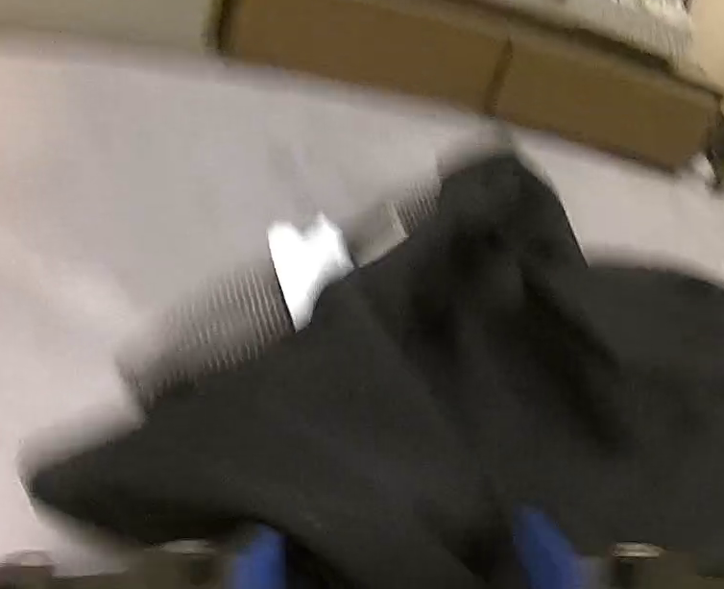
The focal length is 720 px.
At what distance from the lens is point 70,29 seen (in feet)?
4.549

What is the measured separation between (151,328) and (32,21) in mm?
1373

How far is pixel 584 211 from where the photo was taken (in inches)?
20.89

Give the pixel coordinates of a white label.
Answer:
(310, 262)

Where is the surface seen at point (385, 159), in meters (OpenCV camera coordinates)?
(0.016, -0.094, 0.498)

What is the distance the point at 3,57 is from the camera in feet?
1.634

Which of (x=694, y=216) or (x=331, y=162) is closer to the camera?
(x=331, y=162)

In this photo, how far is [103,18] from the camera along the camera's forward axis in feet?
4.529

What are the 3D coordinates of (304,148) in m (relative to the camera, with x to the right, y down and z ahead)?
(-0.039, -0.099, 0.482)

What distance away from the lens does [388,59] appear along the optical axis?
1.462 metres

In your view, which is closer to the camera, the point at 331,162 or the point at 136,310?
the point at 136,310

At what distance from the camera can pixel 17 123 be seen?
1.370 ft

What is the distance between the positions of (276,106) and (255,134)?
6.2 cm

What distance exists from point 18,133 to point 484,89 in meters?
1.252

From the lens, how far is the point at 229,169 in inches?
16.92

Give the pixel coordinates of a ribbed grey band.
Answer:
(233, 315)

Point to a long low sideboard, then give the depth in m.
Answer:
[358, 8], 1.396 m

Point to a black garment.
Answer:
(550, 392)

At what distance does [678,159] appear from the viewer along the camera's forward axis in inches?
64.39

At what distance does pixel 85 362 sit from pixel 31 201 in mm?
129

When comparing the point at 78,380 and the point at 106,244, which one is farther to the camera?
the point at 106,244
